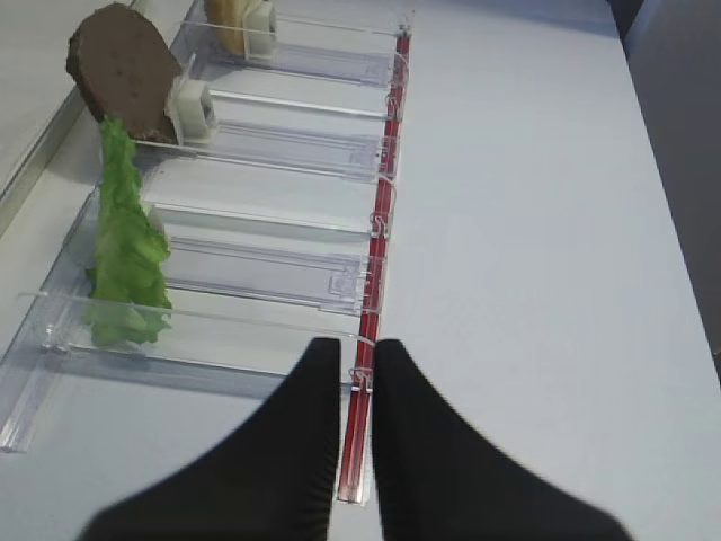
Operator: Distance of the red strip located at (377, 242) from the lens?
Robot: approximately 0.354 meters
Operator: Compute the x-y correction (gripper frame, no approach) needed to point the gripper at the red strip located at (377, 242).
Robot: 0.011 meters right, 0.056 meters down
